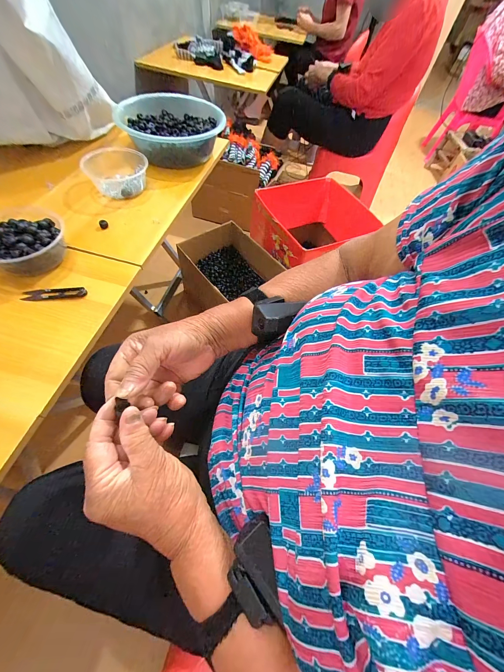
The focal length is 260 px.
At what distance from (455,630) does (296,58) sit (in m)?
2.193

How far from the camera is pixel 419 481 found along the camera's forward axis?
0.417ft

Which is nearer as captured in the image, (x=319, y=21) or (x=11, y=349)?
(x=11, y=349)

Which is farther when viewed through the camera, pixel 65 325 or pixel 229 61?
pixel 229 61

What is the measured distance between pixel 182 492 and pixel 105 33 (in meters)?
1.583

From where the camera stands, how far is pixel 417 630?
0.105 m

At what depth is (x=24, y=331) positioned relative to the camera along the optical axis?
406 mm

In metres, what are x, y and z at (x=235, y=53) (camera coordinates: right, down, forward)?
(-0.076, -1.281, 1.169)

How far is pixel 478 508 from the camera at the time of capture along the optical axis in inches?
4.12

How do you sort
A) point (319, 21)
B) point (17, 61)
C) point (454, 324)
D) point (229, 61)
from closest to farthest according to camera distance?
point (454, 324)
point (17, 61)
point (229, 61)
point (319, 21)

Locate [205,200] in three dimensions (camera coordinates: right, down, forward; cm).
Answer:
(-22.2, -65.0, 123.6)

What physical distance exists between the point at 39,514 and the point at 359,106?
5.208 feet

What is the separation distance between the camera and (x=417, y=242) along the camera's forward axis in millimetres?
206

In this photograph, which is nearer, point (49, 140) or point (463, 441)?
point (463, 441)

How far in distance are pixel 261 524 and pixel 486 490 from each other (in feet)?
0.488

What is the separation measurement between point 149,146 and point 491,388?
80.2 cm

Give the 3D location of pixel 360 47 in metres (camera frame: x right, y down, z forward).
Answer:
(0.725, -1.919, 1.715)

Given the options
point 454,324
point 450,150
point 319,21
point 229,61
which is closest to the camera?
point 454,324

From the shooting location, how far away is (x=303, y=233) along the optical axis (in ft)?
3.834

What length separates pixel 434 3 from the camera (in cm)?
90.2

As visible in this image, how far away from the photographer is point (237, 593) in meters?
0.181

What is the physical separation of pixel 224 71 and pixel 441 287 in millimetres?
1507

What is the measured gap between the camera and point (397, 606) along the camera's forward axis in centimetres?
11.2
